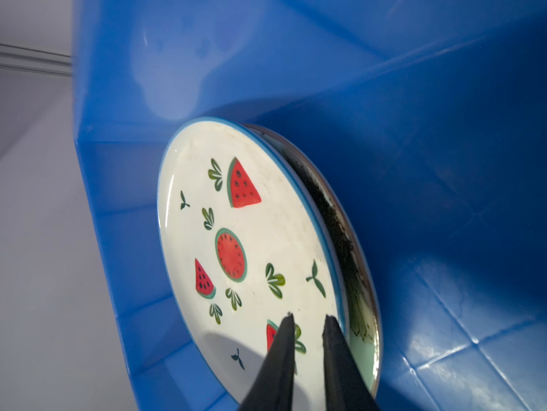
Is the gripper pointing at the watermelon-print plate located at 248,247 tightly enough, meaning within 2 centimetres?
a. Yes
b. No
b.
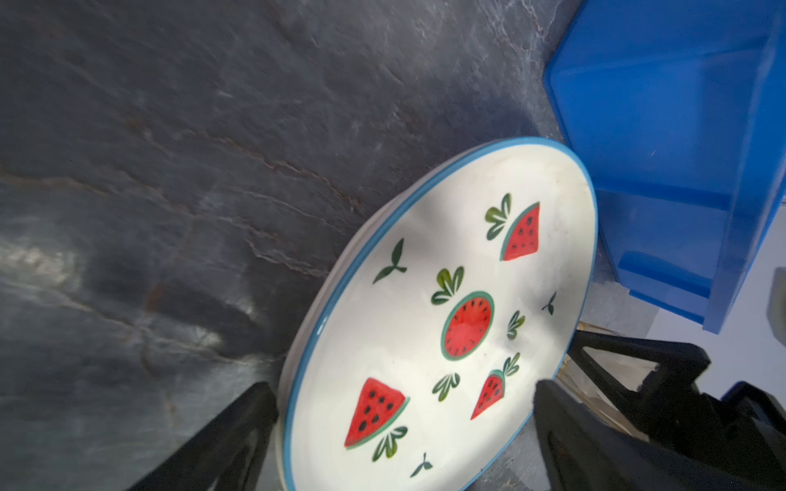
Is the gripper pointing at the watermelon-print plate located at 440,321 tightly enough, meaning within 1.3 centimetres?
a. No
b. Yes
a.
